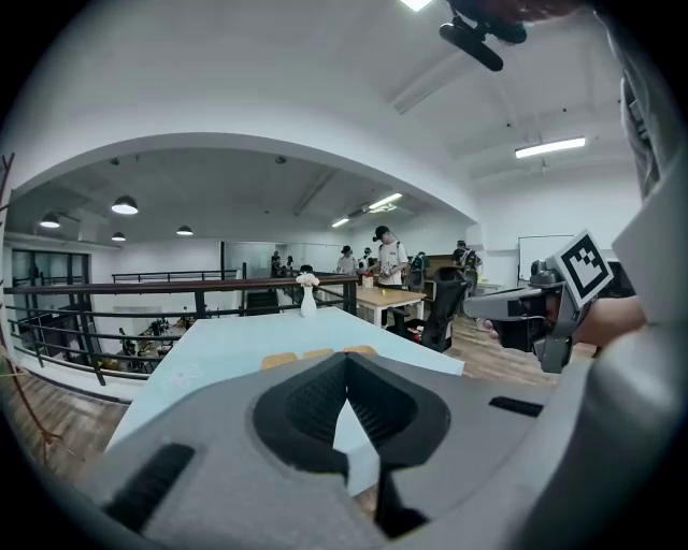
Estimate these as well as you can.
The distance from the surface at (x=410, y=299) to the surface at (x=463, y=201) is 2.75 metres.
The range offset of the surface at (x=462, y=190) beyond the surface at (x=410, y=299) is 1.12 metres.
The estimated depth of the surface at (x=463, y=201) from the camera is 2.79 metres.
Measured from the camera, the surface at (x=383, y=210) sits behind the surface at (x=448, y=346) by 3.39 metres.
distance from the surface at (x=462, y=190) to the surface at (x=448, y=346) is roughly 3.30 metres
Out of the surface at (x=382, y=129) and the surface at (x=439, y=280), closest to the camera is the surface at (x=439, y=280).
